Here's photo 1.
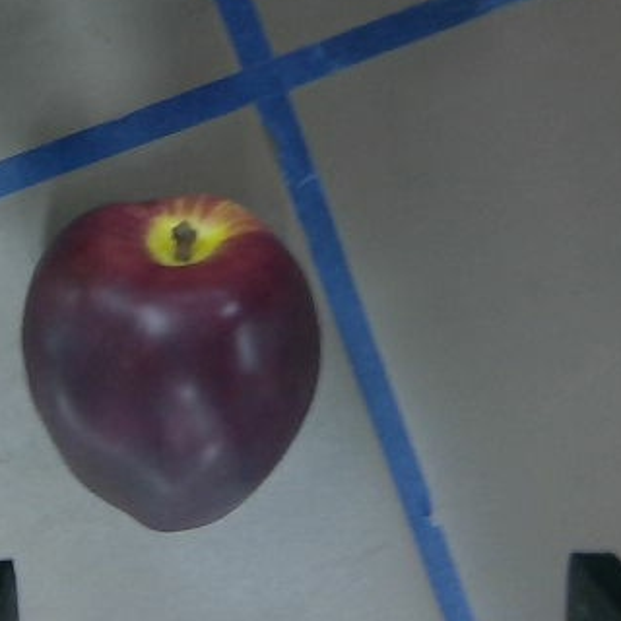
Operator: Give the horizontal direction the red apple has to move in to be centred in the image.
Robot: right
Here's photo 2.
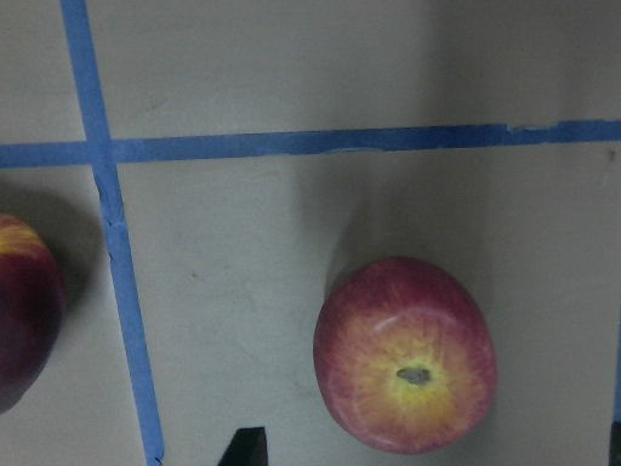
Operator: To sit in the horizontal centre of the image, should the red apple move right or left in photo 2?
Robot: left
